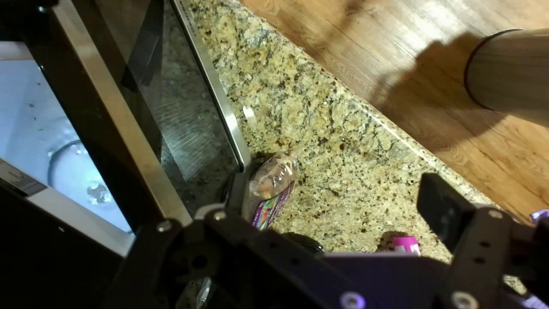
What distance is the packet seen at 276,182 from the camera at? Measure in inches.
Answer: Roughly 16.4 inches
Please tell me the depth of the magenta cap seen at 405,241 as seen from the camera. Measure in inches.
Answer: Roughly 20.0 inches
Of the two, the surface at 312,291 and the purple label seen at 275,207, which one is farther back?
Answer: The purple label seen at 275,207
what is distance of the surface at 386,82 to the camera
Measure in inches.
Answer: Roughly 50.9 inches
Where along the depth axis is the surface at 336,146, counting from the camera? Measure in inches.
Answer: Roughly 19.9 inches
